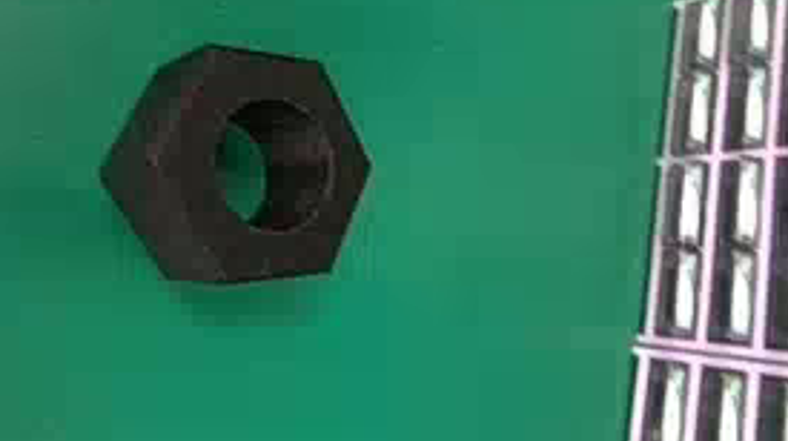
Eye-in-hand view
- What's the minimum gripper opening that fits around the nut @ (159, 176)?
Options: 20 centimeters | 5 centimeters | 10 centimeters
- 10 centimeters
